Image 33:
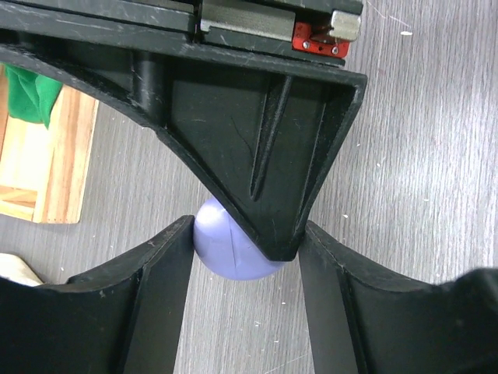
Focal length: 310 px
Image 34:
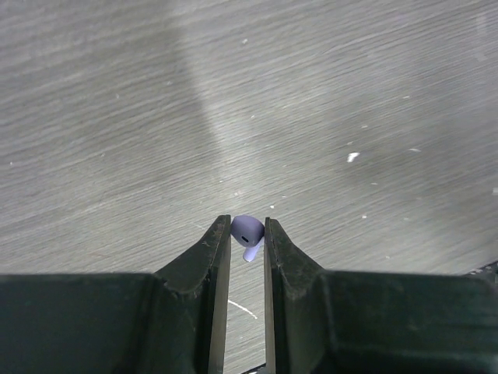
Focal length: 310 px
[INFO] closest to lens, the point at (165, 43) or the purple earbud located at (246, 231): the purple earbud located at (246, 231)
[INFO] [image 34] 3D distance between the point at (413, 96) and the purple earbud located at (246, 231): 211mm
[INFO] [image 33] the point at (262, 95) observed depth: 98mm
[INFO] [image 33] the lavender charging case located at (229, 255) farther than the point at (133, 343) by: 60mm
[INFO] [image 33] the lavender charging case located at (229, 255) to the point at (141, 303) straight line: 58mm
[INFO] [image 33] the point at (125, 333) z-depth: 70mm
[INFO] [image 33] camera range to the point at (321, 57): 91mm
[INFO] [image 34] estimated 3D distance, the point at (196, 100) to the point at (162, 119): 27mm
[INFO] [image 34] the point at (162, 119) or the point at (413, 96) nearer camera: the point at (162, 119)
